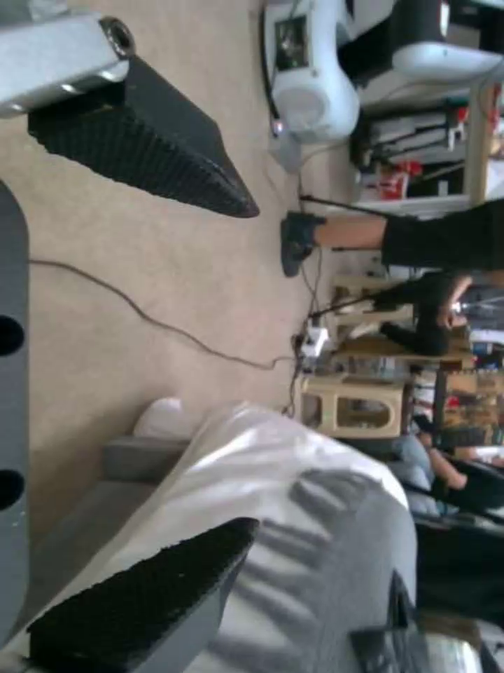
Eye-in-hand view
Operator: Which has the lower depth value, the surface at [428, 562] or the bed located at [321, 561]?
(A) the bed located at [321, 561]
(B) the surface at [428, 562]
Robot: (A) the bed located at [321, 561]
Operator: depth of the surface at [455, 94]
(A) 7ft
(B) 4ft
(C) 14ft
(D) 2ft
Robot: (A) 7ft
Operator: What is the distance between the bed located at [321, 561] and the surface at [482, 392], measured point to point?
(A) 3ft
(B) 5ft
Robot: (B) 5ft
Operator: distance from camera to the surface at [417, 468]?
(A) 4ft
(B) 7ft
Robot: (B) 7ft
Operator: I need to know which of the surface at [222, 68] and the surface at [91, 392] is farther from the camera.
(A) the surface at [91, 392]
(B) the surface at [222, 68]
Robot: (B) the surface at [222, 68]
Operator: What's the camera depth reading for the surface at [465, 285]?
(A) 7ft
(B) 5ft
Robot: (A) 7ft
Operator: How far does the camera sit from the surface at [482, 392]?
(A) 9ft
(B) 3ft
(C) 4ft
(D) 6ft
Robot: (D) 6ft
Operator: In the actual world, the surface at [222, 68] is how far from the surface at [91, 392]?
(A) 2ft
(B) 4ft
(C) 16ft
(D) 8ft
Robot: (B) 4ft
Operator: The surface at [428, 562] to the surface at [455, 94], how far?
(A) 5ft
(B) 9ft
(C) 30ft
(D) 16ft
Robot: (B) 9ft
